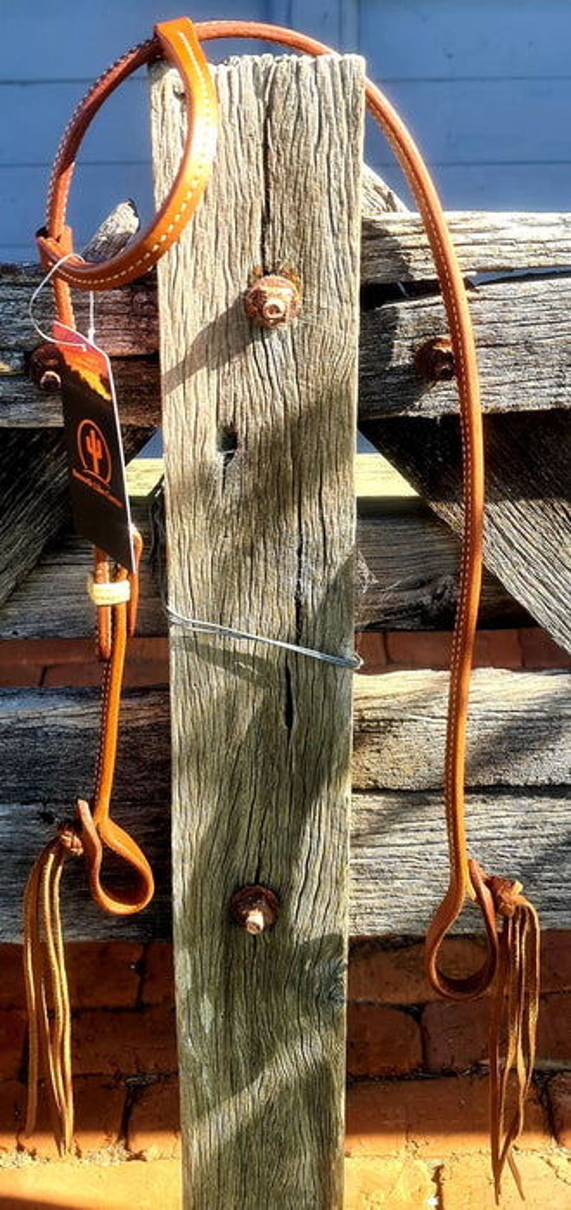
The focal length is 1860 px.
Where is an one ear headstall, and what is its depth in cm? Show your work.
Location: (96, 821)
Endpoints: (199, 26), (494, 1176)
Size in pixels = sqrt((494 - 199)^2 + (1176 - 26)^2) = 1187 px
True size ≈ 60.0 cm
Distance from the camera = focal length * true size / size in pixels = 1860 * 60.0 / 1187 = 94.0 cm
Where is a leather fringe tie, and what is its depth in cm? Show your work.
Location: (511, 1024)
Endpoints: (497, 1200), (518, 882)
Size in pixels = sqrt((518 - 497)^2 + (1200 - 882)^2) = 319 px
True size ≈ 18.3 cm
Distance from the camera = focal length * true size / size in pixels = 1860 * 18.3 / 319 = 106.7 cm
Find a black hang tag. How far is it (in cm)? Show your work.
Location: (94, 446)
Endpoints: (71, 329), (127, 569)
Size in pixels = sqrt((127 - 71)^2 + (569 - 329)^2) = 246 px
True size ≈ 12.1 cm
Distance from the camera = focal length * true size / size in pixels = 1860 * 12.1 / 246 = 91.5 cm
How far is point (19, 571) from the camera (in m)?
1.041
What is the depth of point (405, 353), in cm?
97.0
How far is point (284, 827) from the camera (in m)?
1.025
